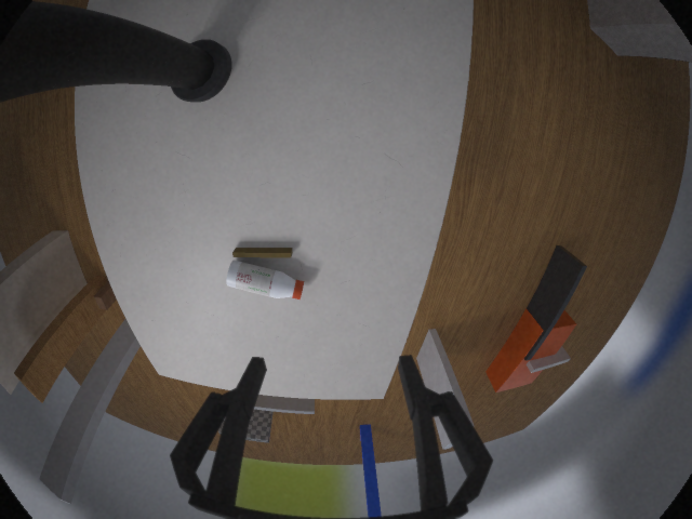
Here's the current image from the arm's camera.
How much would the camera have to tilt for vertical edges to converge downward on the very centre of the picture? about 30 degrees
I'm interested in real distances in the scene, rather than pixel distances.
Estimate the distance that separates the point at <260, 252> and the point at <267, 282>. about 4.6 cm
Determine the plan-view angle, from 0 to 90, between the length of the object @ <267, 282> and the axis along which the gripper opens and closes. about 19 degrees
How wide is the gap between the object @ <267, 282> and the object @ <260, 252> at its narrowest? about 0.6 cm
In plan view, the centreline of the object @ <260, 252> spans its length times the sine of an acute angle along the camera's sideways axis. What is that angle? about 83 degrees
